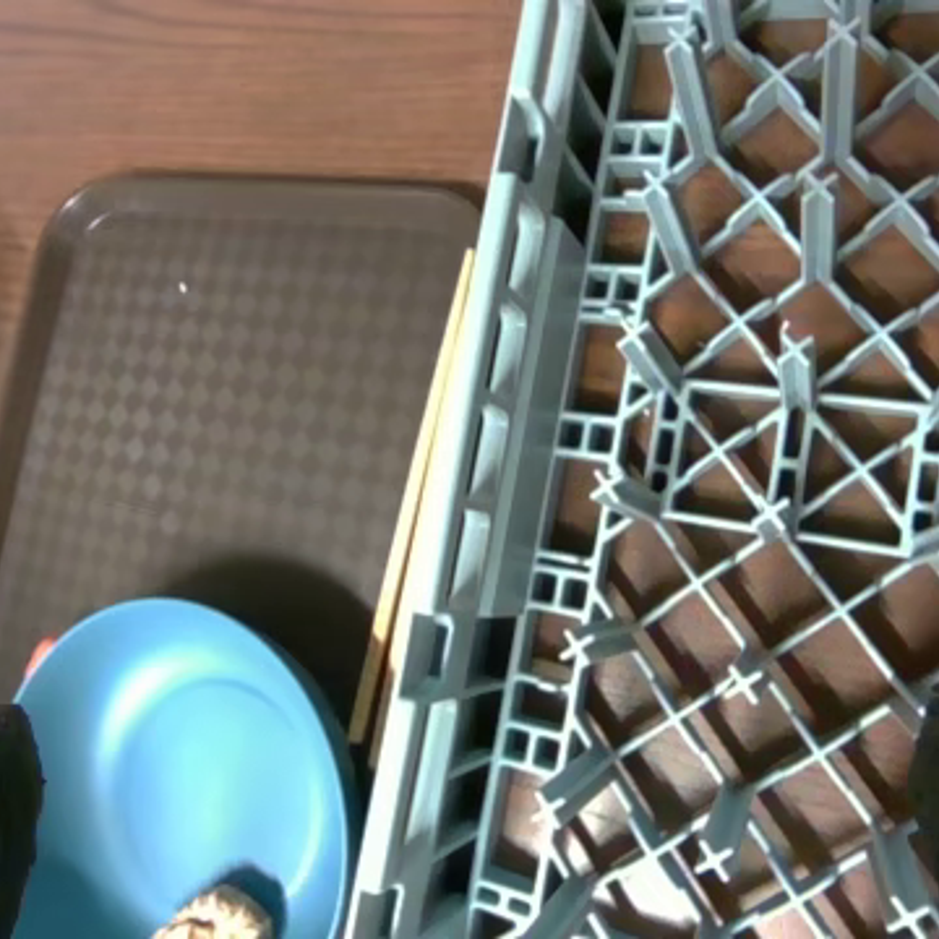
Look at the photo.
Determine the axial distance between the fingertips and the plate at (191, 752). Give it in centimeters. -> 25.3 centimeters.
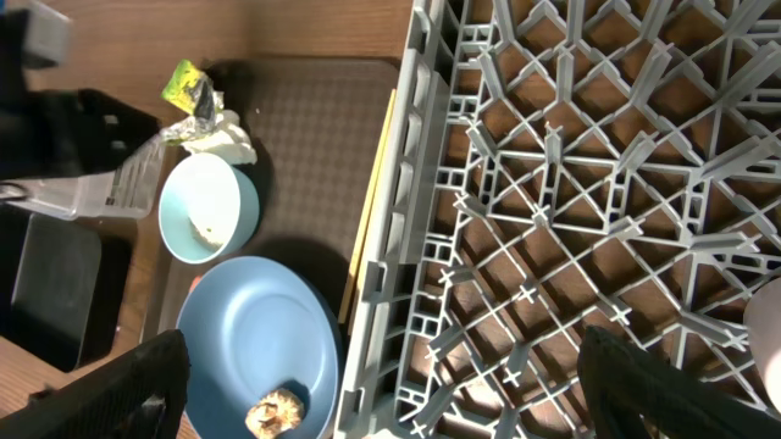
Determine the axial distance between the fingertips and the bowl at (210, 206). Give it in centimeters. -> 34.9 centimeters.
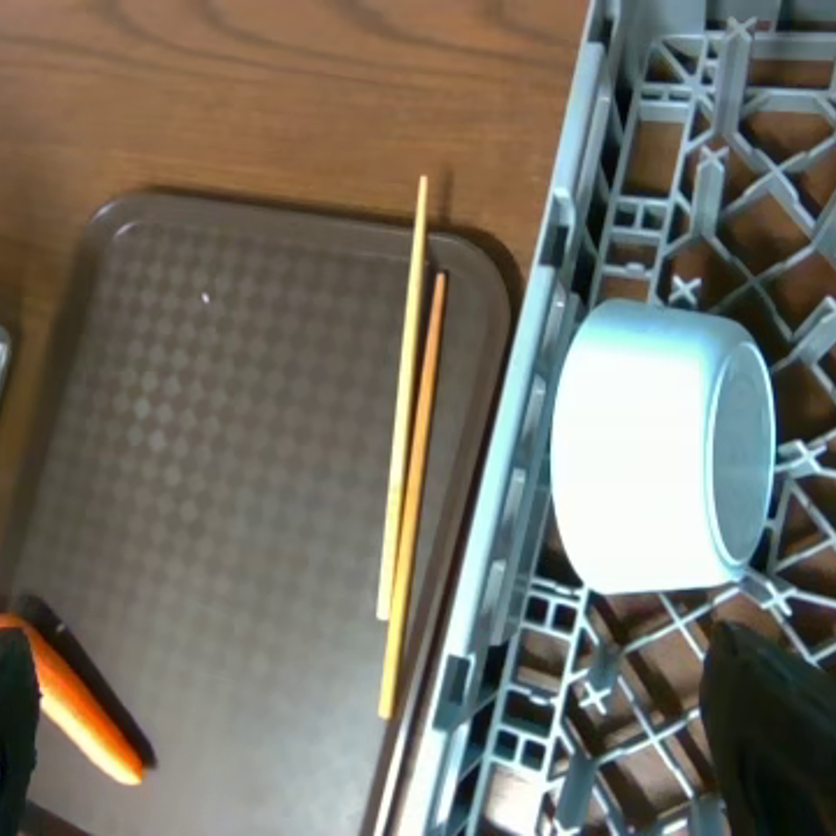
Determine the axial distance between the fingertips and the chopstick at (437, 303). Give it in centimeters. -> 32.8 centimeters.
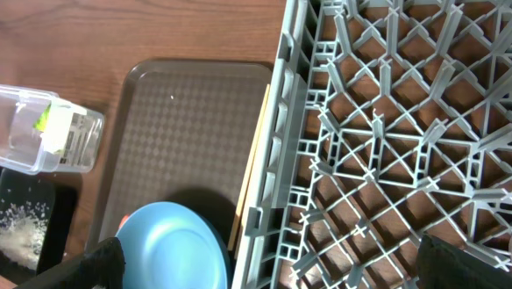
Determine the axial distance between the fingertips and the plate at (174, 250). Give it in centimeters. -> 25.5 centimeters.
